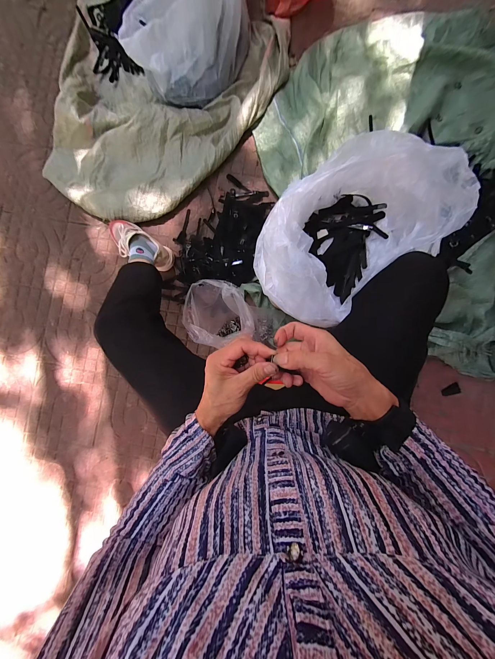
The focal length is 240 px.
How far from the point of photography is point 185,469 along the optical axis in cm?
28.6

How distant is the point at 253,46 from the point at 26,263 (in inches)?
43.96

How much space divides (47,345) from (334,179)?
101.0 centimetres

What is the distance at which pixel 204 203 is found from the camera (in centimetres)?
84.9

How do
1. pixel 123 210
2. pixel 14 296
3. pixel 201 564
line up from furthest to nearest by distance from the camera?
pixel 14 296 → pixel 123 210 → pixel 201 564

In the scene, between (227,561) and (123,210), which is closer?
(227,561)

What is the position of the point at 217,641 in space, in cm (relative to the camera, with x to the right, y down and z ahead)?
(-1.7, 17.2, 13.5)

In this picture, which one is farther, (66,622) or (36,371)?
(36,371)

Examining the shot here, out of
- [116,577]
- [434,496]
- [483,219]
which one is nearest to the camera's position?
[116,577]

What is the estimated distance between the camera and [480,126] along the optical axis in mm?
811

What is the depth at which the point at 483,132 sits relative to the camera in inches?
31.85

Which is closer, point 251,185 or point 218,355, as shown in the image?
point 218,355

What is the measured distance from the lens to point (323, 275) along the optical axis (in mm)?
459

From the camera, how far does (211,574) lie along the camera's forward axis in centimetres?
15.7

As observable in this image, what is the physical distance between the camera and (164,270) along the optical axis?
805 millimetres

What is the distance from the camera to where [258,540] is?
0.18 meters

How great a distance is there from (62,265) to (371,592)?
111.9 centimetres

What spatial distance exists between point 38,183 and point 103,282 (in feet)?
1.56

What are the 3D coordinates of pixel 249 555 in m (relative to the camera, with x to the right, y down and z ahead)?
(0.002, 0.156, 0.169)

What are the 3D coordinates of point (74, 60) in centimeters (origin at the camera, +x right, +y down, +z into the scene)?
(-63.2, -98.1, 89.2)

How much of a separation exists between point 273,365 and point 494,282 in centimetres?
73.9

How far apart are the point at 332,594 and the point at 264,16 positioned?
146.9cm

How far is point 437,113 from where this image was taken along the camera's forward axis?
2.705 feet
